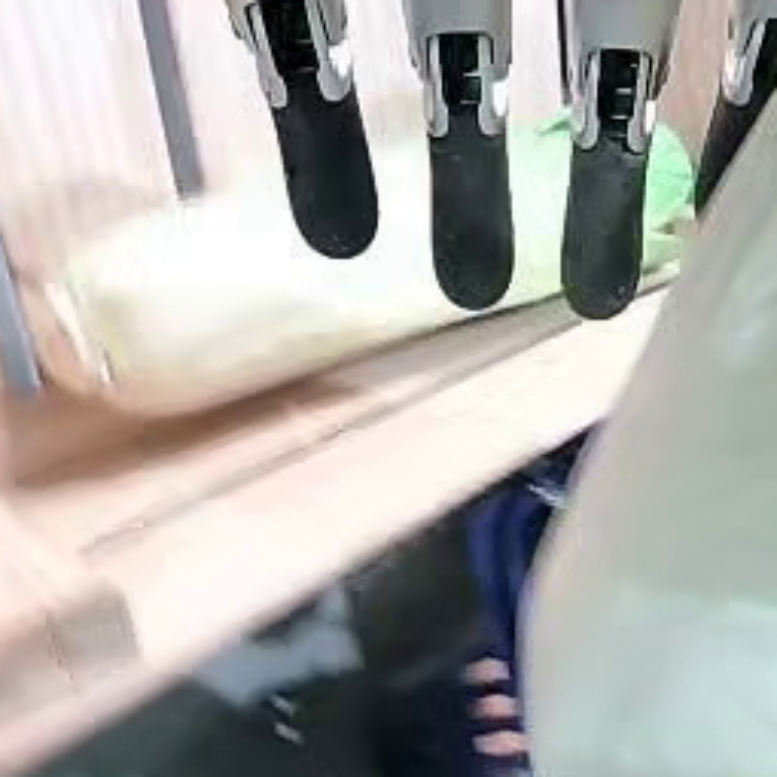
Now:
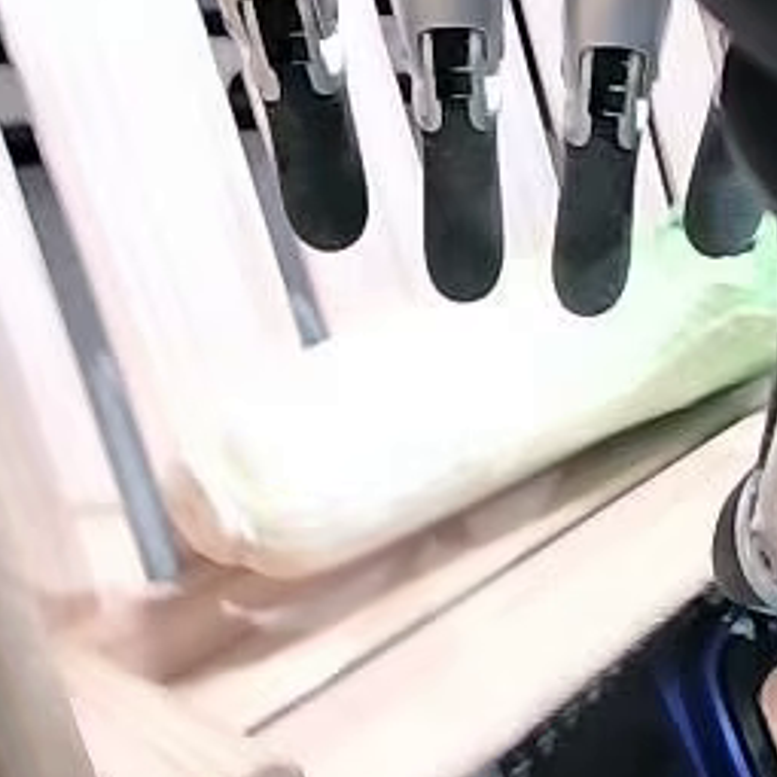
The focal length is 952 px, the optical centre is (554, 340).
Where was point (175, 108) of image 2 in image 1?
out of view
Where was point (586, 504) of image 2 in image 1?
[438, 384]
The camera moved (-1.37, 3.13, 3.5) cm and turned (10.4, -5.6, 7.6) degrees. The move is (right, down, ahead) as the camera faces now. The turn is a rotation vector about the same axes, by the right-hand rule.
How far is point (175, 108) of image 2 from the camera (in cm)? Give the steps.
In image 1: out of view, so can't triangulate
Estimated depth: about 34.3 cm
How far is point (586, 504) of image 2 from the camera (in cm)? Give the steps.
In image 1: (438, 384)
Lens distortion: small
With the camera's turn undone = (438, 384) rotated by (-10.4, 5.6, -7.6) degrees = (548, 569)
Parallax in y = 569 - 504 = 65 px
Pixels from centre = 569 - 340 = 229 px
Depth = (focal length * move down - pixels from centre * move ahead) / parallax = (952 * 3.13 - 229 * 3.5) / 65 = (2979.76 - 801.5) / 65 = 2178.26 / 65 = 33.5 cm
